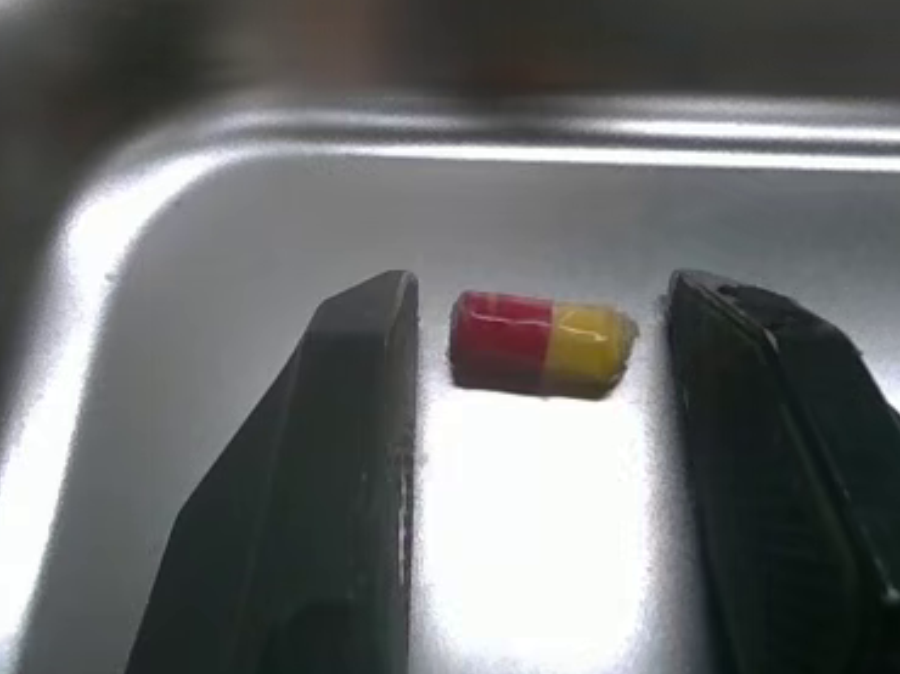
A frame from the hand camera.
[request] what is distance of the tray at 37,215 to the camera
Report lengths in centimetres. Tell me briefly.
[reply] The distance from the camera to the tray at 37,215 is 10.7 cm.
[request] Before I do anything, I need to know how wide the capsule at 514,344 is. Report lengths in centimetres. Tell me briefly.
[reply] To fit around the capsule at 514,344, the fingers should spread 1.0 cm.
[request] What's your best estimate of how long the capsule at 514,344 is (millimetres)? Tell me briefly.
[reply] The real-world length of the capsule at 514,344 comes to approximately 18 mm.
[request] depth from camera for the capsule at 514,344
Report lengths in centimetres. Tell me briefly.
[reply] The capsule at 514,344 lies at roughly 9.9 cm from the camera.
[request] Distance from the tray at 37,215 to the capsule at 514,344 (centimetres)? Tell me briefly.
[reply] As the crow flies, the capsule at 514,344 to the tray at 37,215 is 5.5 cm.
